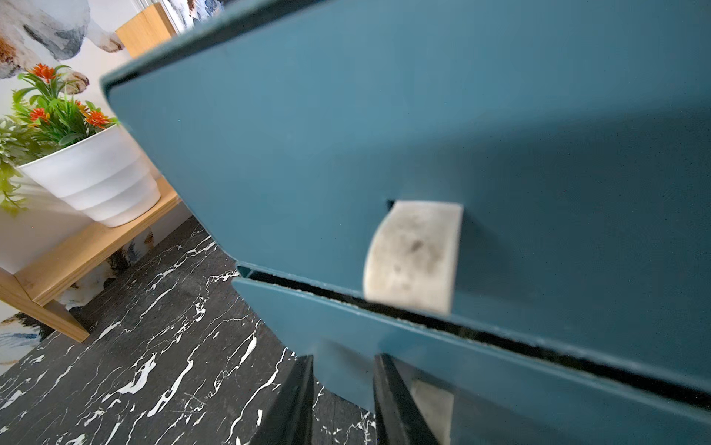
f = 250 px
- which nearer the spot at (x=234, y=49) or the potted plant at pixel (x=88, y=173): the spot at (x=234, y=49)
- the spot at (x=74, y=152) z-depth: 31.9 centimetres
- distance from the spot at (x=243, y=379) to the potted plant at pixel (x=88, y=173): 33.7 centimetres
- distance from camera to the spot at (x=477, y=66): 3.9 centimetres
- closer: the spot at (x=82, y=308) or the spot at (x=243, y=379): the spot at (x=243, y=379)
